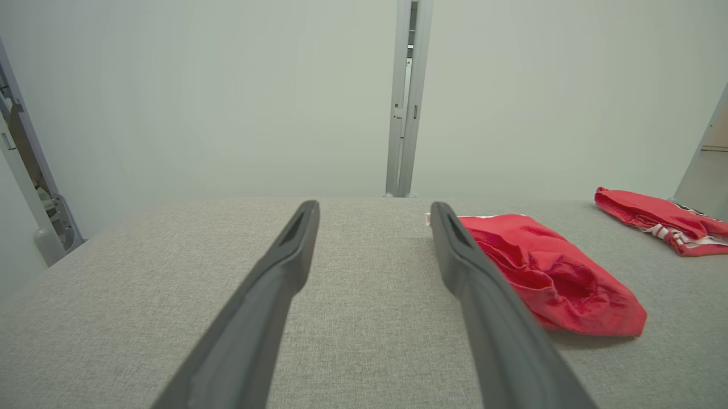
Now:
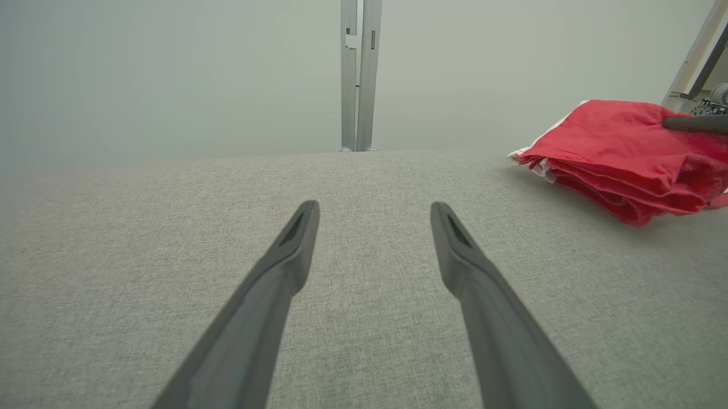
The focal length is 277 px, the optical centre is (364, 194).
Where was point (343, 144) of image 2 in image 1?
[387, 190]
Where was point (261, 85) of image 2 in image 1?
[327, 143]
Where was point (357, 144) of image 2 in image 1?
[398, 190]
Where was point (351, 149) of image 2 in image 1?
[393, 194]
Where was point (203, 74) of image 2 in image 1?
[286, 134]
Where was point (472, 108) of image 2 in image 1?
[499, 164]
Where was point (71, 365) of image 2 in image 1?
hidden
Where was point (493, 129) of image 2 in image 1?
[520, 183]
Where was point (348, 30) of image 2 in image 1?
[396, 105]
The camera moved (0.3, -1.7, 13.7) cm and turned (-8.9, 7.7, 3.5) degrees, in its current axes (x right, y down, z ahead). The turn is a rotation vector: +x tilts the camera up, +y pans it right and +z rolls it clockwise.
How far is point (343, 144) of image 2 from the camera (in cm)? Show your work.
Same point in image 1: (387, 190)
Lens distortion: small
With the camera's turn undone = (387, 190) rotated by (8.9, -7.7, -3.5) degrees = (348, 146)
Disparity in x = 348 - 343 = 5 px, too small to triangulate
Estimated depth ~ 70.7 cm
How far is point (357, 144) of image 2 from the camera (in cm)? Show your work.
Same point in image 1: (398, 190)
Lens distortion: small
With the camera's turn undone = (398, 190) rotated by (8.9, -7.7, -3.5) degrees = (359, 146)
Disparity in x = 359 - 357 = 2 px, too small to triangulate
Estimated depth ~ 71.4 cm
